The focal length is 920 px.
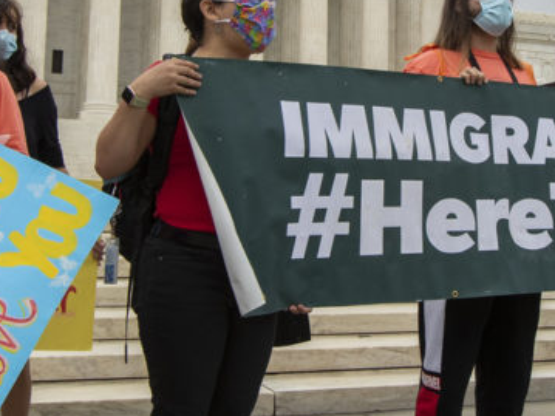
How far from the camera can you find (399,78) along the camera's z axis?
12.0ft

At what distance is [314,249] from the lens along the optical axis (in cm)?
338

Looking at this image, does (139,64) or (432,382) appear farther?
(139,64)

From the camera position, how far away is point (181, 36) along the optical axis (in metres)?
32.4

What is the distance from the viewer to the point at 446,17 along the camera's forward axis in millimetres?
3985

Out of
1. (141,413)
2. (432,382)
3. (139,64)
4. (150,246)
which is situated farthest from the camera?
(139,64)

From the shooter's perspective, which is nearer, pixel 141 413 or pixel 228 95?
pixel 228 95

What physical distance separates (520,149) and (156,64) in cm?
162

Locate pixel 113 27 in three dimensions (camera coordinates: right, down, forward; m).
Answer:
(-5.35, -6.04, 30.83)

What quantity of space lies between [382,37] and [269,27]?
101 feet

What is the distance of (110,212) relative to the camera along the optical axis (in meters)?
3.16

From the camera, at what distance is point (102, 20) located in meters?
30.7

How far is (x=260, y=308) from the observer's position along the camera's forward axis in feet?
10.0

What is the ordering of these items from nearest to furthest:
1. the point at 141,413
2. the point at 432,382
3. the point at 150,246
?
the point at 150,246 < the point at 432,382 < the point at 141,413

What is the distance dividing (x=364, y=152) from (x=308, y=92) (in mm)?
321

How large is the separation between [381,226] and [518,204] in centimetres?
68

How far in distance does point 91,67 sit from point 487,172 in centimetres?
2813

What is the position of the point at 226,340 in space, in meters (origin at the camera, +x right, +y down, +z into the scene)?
(-0.16, 0.44, 3.18)

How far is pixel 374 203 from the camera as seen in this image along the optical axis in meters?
3.53

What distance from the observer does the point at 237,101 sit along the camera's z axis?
3251mm

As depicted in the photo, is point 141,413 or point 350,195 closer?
point 350,195

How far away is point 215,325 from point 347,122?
37.0 inches

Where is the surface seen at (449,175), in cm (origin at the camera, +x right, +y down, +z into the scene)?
(70, -13, 370)
